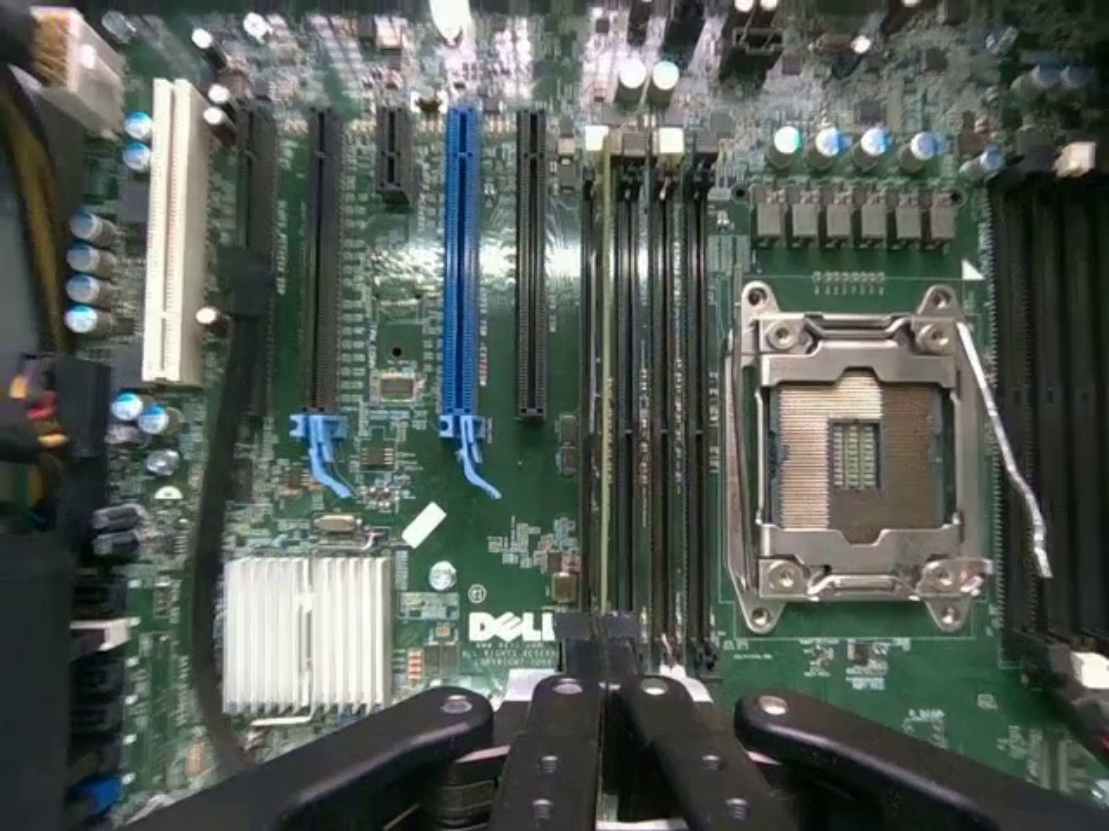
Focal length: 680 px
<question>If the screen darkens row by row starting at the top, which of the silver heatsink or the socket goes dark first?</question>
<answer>the socket</answer>
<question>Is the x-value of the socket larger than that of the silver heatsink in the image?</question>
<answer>yes</answer>
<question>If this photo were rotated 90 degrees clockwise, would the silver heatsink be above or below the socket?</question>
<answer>above</answer>
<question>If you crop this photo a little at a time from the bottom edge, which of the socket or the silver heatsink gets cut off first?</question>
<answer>the silver heatsink</answer>
